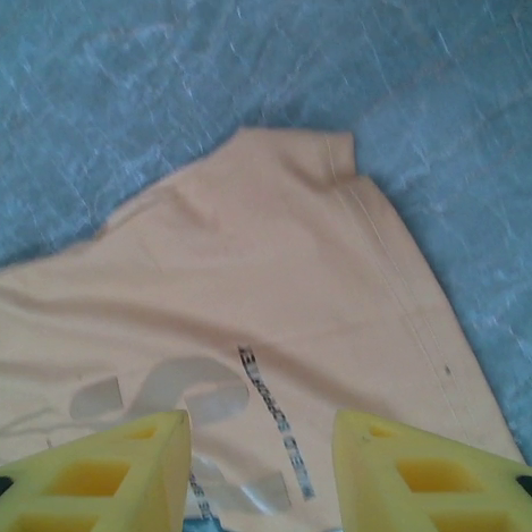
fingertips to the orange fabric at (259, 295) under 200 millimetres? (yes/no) Yes
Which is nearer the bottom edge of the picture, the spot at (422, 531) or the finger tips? The spot at (422, 531)
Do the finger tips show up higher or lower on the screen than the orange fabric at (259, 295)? Lower
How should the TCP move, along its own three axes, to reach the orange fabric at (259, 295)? 1 millimetre left; 31 millimetres down; 110 millimetres forward
